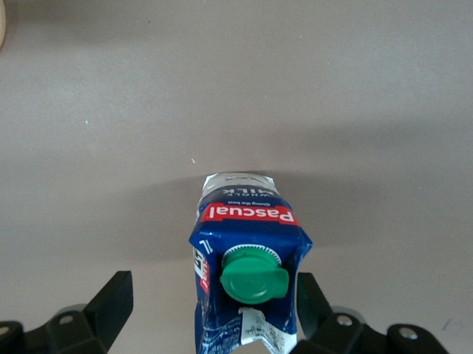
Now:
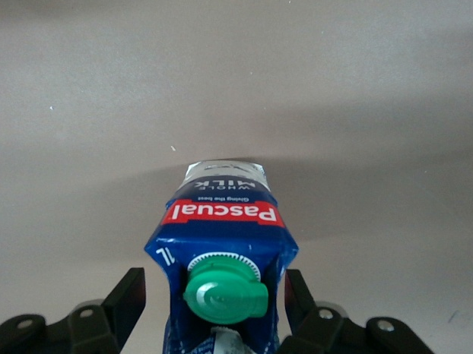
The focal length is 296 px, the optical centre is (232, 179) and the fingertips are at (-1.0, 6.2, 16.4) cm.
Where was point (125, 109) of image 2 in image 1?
[152, 124]
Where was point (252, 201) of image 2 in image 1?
[273, 206]
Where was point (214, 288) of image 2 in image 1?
[244, 273]
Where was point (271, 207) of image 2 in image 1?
[288, 210]
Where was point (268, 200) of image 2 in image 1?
[286, 206]
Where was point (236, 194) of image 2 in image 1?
[259, 200]
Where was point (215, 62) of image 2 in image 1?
[234, 86]
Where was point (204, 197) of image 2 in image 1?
[233, 202]
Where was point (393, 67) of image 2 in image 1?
[390, 95]
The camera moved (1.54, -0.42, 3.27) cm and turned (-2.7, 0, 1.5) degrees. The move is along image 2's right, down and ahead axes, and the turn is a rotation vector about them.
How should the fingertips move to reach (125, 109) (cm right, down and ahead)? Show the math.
Same point in image 1: (152, 124)
Lens distortion: small
With the camera's turn undone = (152, 124) rotated by (2.7, 0, -1.5) degrees = (150, 112)
Disparity in x = 150 - 125 = 25 px
Pixels from centre = 150 - 232 = -82 px
Depth = (focal length * move right - pixels from centre * move ahead) / disparity = (296 * 1.54 - (-82) * 3.27) / 25 = (455.84 - (-268.14)) / 25 = 723.98 / 25 = 29.0 cm
Right of the camera ~ -10.6 cm
Down from the camera ~ -7.0 cm
From the fingertips = (right, down, depth) - fingertips = (-10.6, -7.0, 29.0) - (-1.0, 6.2, 16.4) = (-9.6, -13.2, 12.6) cm
Between the fingers? no
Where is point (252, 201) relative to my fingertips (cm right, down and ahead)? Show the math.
Same point in image 1: (273, 206)
Lens distortion: small
With the camera's turn undone = (273, 206) rotated by (2.7, 0, -1.5) degrees = (273, 191)
Disparity in x = 273 - 252 = 21 px
Pixels from centre = 273 - 232 = 41 px
Depth = (focal length * move right - pixels from centre * move ahead) / disparity = (296 * 1.54 - 41 * 3.27) / 21 = (455.84 - 134.07) / 21 = 321.77 / 21 = 15.3 cm
Right of the camera = (x - centre x) * depth / focal length = (252 - 232) * 15.3 / 296 = 1.0 cm
Down from the camera = (y - centre y) * depth / focal length = (201 - 179) * 15.3 / 296 = 1.1 cm
From the fingertips = (right, down, depth) - fingertips = (1.0, 1.1, 15.3) - (-1.0, 6.2, 16.4) = (2.0, -5.1, -1.1) cm
Between the fingers? no
